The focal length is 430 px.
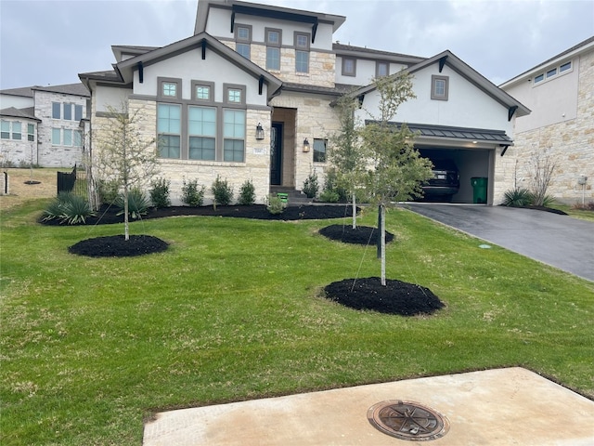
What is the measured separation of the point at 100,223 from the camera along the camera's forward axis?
12.3 m

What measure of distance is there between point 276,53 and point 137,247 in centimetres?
1356

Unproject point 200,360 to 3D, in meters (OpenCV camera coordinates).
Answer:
(-1.00, 1.42, 4.46)

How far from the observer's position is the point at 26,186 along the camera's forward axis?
21.6 m

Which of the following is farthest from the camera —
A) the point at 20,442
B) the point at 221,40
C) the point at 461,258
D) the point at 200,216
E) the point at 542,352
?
the point at 221,40

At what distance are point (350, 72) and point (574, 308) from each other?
17.5m

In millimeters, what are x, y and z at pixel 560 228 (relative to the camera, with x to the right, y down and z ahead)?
(8247, 160, 13539)

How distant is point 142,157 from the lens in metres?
9.88

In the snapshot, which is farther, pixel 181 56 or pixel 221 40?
pixel 221 40

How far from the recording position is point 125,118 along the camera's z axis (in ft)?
34.1

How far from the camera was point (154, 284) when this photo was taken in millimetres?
7199

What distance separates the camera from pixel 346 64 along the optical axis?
71.4 feet

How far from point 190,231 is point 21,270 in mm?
4329

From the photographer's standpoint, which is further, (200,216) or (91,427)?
(200,216)

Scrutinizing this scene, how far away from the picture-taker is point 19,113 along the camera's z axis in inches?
1380

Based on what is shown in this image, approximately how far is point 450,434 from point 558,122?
23997mm

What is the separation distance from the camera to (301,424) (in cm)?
334

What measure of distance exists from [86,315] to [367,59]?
20.0 m

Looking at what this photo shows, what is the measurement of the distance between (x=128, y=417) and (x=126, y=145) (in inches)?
308

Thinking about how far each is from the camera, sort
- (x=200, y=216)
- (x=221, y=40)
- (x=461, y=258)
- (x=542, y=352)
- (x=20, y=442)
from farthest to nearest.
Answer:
(x=221, y=40) → (x=200, y=216) → (x=461, y=258) → (x=542, y=352) → (x=20, y=442)

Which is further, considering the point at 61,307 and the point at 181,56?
the point at 181,56

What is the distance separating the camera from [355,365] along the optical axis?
452 cm

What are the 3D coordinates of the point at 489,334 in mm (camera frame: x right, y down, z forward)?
(2489, 1445, 5582)
